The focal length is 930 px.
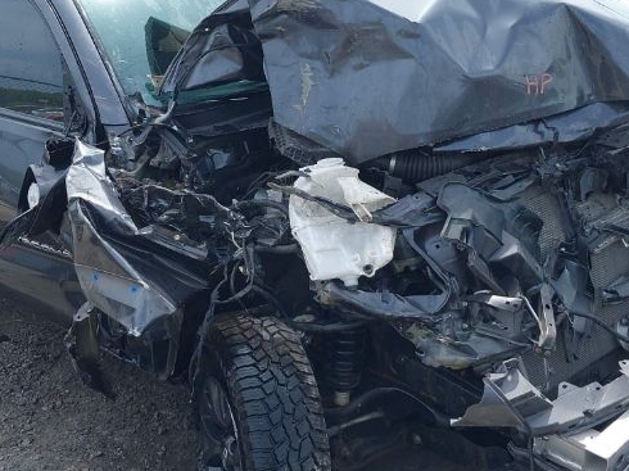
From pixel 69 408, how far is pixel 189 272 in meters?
1.63

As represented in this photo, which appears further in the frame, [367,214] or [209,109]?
[209,109]

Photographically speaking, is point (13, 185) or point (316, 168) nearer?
point (316, 168)

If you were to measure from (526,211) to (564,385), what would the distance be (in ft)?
1.88

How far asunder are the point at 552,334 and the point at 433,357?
0.38 m

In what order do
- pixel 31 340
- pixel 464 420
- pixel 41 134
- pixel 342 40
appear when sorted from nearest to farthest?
pixel 464 420, pixel 342 40, pixel 41 134, pixel 31 340

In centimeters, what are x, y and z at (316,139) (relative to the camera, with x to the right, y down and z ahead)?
(1, -30, 293)

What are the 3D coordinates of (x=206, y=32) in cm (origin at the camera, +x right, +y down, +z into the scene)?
(-38, -71, 326)

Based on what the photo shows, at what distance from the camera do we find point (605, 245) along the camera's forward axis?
3130mm

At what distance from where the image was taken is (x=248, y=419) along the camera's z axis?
270cm

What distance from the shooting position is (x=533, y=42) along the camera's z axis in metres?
3.07

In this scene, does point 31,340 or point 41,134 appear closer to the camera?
point 41,134

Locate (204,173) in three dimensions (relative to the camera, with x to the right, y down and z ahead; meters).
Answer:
(-0.39, -0.22, 3.25)

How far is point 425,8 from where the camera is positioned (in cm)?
303

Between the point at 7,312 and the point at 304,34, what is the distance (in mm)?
3090

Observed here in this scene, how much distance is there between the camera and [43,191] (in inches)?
123

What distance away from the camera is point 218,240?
2.94m

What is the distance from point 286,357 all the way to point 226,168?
839 millimetres

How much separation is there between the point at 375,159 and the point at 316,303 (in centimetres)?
50

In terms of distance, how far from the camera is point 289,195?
2.82 m

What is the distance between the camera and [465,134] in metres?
2.92

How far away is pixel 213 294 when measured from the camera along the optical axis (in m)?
2.86

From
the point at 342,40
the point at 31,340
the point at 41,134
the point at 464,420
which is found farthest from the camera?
the point at 31,340
